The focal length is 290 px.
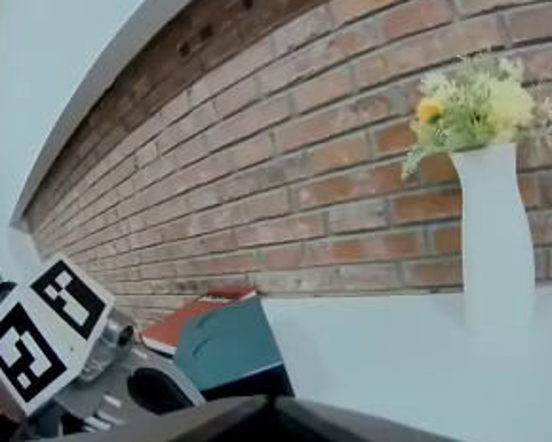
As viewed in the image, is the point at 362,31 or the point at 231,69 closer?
the point at 362,31

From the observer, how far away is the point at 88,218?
3.809ft

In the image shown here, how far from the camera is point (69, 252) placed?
1465 mm

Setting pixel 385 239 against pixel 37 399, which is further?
pixel 385 239

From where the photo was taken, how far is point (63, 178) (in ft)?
4.02

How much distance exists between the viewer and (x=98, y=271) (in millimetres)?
1277

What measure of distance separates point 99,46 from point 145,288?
0.82 meters

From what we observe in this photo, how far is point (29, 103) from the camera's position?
3.060 ft

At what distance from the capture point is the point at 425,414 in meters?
0.24

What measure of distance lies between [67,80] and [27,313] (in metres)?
0.87

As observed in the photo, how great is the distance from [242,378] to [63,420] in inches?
7.66

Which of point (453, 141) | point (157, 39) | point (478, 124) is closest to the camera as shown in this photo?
point (478, 124)

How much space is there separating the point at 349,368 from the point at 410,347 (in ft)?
0.30

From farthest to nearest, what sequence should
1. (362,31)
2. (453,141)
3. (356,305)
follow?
1. (356,305)
2. (362,31)
3. (453,141)

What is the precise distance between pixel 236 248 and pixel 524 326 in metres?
0.59

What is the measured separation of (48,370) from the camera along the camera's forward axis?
13.1 centimetres

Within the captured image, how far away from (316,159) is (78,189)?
3.711 feet

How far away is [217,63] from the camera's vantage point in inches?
23.41

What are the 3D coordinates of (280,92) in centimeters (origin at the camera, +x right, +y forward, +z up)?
(0.9, 53.7, 24.7)

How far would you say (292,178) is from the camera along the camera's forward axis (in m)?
0.57

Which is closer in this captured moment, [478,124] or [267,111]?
[478,124]

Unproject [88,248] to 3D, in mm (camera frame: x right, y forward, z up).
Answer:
(-932, 1276, -117)

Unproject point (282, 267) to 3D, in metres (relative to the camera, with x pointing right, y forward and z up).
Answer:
(0.015, 0.641, -0.105)
